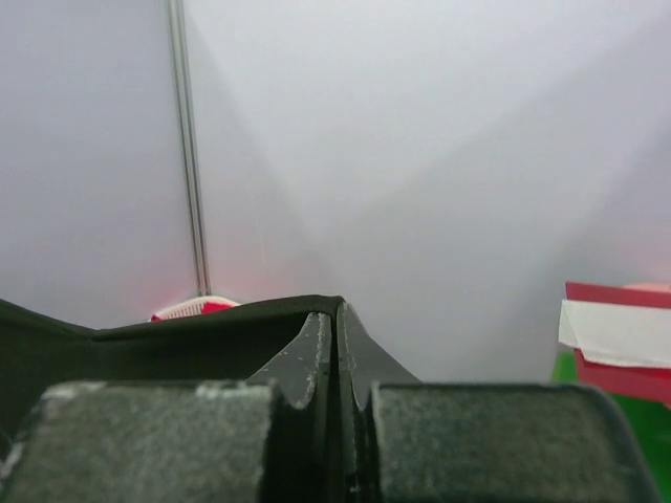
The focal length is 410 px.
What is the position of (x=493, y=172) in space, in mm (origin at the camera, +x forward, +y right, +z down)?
(785, 295, -161)

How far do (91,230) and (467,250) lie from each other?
33.50 inches

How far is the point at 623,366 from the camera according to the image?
471 mm

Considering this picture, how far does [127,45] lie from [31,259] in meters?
0.526

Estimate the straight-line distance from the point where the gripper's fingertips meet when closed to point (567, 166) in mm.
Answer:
726

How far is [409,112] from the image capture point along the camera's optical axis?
826mm

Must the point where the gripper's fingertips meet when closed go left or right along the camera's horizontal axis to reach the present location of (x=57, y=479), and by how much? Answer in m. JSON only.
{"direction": "left", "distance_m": 0.019}

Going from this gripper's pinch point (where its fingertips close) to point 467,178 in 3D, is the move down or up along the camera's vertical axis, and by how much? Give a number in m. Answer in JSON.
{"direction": "up", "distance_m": 0.173}

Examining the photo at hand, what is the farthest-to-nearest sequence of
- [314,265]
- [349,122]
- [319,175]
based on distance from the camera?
[314,265] > [319,175] > [349,122]

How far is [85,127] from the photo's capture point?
89.5 centimetres

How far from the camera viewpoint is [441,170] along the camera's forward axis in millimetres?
830

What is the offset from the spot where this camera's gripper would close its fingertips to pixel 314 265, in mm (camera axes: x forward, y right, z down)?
(908, -64, 5)

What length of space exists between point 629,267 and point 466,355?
1.221ft

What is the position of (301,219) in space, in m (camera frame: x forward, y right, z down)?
(1.032, -0.096, -0.092)

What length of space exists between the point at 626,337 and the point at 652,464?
179 millimetres

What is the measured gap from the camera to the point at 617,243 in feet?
2.371

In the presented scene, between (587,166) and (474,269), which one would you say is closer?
(587,166)

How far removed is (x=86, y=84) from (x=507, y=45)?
0.861 m

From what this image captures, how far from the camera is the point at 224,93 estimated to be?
3.369 feet

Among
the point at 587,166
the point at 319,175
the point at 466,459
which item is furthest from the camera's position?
the point at 319,175

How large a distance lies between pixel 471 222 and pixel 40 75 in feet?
2.981

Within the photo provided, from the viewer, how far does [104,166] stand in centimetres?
94.8

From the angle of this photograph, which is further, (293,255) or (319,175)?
(293,255)

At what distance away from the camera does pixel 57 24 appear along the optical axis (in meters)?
0.815

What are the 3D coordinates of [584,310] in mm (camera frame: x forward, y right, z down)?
(597, 359, 80)

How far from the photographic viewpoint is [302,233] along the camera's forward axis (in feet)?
3.424

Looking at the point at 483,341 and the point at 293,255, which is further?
the point at 293,255
